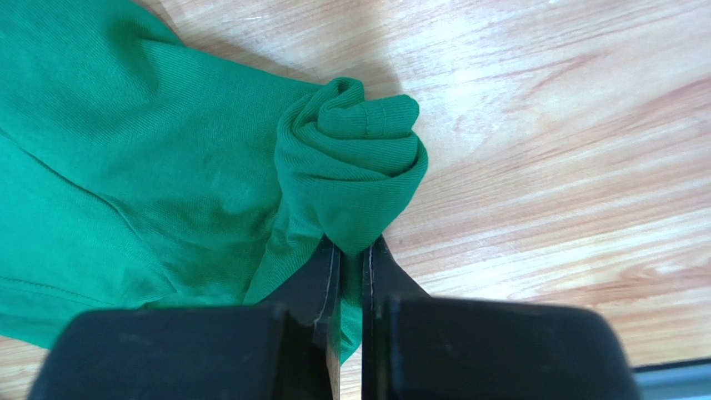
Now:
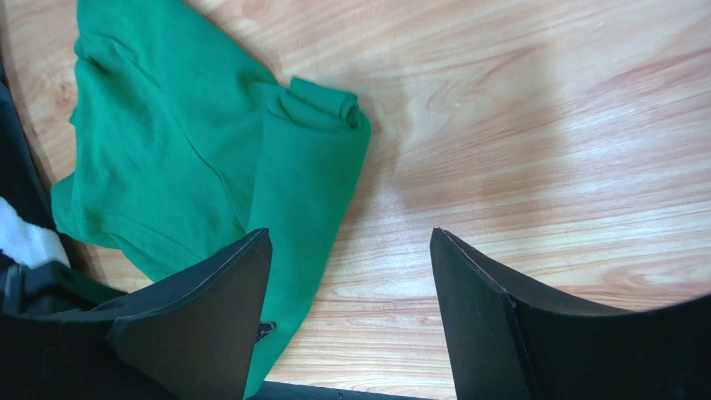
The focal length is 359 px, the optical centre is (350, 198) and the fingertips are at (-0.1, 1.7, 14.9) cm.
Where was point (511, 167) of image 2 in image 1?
[550, 188]
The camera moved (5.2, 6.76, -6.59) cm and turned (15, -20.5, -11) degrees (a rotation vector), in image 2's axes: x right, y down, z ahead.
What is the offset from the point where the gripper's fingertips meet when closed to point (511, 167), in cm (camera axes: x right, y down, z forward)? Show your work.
In image 1: (550, 188)
Lens distortion: small
With the camera's turn undone = (550, 188) rotated by (-15, 20.5, 11) degrees = (777, 369)
Parallax in x = 777 − 511 = 266 px
Pixels from centre = 777 − 350 = 427 px
Depth = (focal length × move right − pixels from centre × move ahead) / parallax = (359 × 5.2 − 427 × (-6.59)) / 266 = (1866.8 − (-2813.93)) / 266 = 4680.73 / 266 = 17.6 cm
Right of the camera = (x − centre x) × depth / focal length = (511 − 350) × 17.6 / 359 = 7.9 cm
Down from the camera = (y − centre y) × depth / focal length = (167 − 198) × 17.6 / 359 = -1.5 cm
Offset = (right, down, depth) − fingertips = (7.9, -1.5, 17.6) − (-0.1, 1.7, 14.9) = (8.0, -3.2, 2.7) cm
Would closing now pinch that exact spot? no
